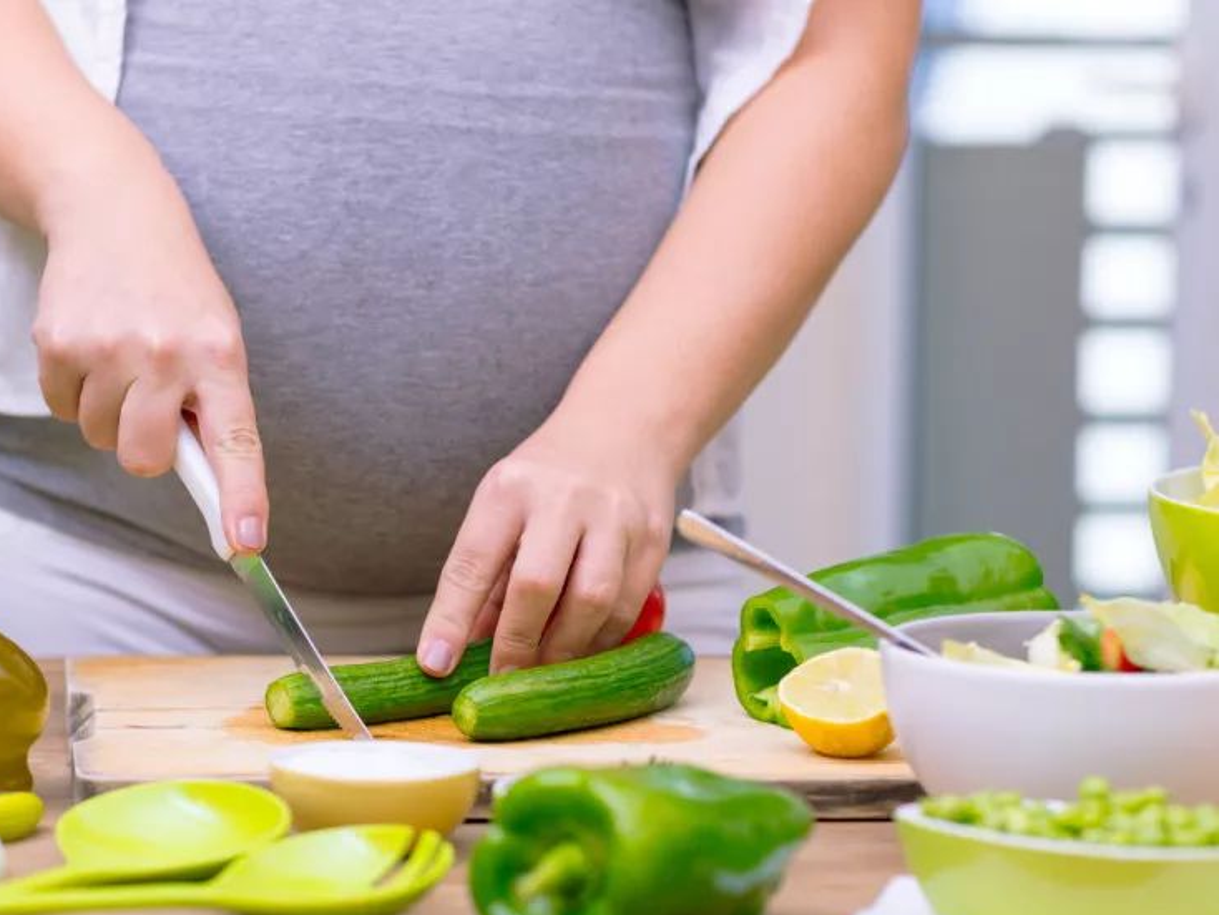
the green serving utensil at (244, 889) compared to the metal serving spoon at (793, 580), nearer: The green serving utensil
3D dist the kitchen knife at (263, 583) to the cucumber at (577, 691): 0.137m
the cucumber at (577, 691) width across: 0.028m
